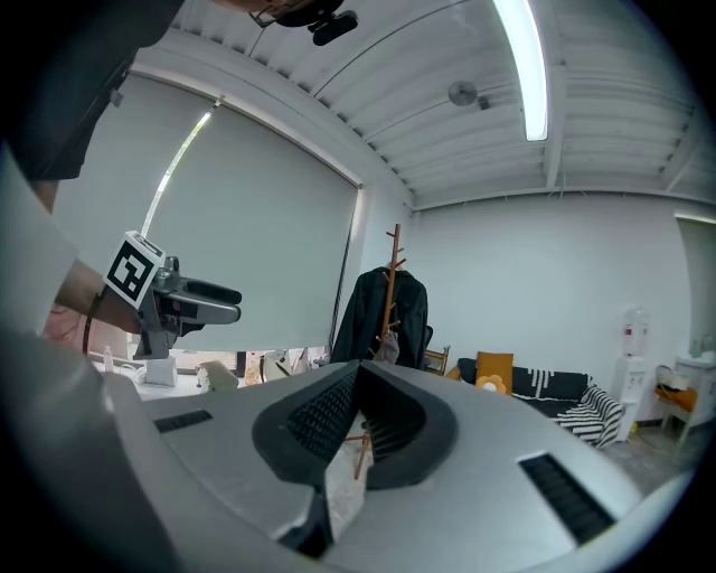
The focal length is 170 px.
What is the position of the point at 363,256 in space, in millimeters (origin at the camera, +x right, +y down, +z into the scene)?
(23, -293, 1849)

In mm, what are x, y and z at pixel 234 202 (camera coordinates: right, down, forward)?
(-1075, -691, 1157)

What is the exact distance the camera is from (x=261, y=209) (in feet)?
4.35

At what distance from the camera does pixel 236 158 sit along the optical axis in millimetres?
1105

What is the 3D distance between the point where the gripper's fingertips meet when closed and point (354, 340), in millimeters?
1066

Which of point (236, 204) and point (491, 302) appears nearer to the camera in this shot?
point (236, 204)

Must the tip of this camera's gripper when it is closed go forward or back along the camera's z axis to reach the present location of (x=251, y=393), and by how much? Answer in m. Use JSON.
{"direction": "back", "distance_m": 0.042}

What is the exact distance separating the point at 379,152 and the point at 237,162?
1.64 m

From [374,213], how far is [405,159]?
86.7 centimetres

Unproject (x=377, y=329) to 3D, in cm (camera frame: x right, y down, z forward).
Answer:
(11.2, 31.3, 111.3)

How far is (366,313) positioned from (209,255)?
130.1 cm

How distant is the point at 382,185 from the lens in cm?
211.3

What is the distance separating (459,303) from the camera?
2.06 m

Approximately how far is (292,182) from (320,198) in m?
0.35

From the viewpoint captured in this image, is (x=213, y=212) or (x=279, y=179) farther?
(x=279, y=179)

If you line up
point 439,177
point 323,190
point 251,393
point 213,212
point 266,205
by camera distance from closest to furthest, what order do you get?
point 251,393
point 213,212
point 266,205
point 323,190
point 439,177

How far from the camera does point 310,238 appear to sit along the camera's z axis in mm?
1688

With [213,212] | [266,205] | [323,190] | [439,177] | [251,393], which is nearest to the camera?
[251,393]

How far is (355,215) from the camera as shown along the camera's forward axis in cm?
207.6

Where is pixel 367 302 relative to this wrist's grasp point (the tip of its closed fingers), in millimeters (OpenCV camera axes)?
(51, 79, 1028)

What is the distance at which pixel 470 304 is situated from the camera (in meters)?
1.96

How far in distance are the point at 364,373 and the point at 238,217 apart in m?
1.63

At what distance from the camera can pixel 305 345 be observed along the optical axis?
5.487 feet

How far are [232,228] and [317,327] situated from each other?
4.123 feet

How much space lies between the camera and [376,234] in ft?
6.67

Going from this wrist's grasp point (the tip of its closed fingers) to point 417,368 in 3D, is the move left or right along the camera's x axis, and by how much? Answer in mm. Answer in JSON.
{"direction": "right", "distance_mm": 368}
